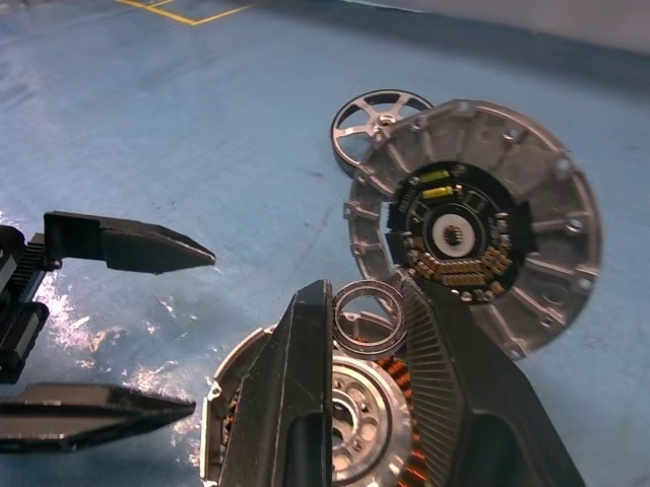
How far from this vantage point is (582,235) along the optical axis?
11.4 cm

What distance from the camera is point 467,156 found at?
0.135 m

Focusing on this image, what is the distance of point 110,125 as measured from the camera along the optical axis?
15.01 inches

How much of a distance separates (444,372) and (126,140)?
0.368 metres

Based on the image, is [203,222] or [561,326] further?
[203,222]

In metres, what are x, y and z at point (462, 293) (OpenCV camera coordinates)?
(0.055, 0.019, 0.153)

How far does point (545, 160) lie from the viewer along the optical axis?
0.117 metres

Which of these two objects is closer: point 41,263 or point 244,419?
point 244,419

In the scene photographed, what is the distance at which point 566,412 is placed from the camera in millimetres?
176

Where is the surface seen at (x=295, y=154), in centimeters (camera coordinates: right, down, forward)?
(-2.0, -7.2, 32.9)

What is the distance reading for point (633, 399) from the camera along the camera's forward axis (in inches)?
7.02

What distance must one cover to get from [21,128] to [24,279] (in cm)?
29.7

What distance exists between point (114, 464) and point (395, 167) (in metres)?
0.170

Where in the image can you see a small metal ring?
(370, 317)

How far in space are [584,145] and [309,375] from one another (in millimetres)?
349

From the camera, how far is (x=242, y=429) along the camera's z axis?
2.43 inches

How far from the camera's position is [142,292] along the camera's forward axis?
23.5 cm

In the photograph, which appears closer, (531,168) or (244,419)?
(244,419)
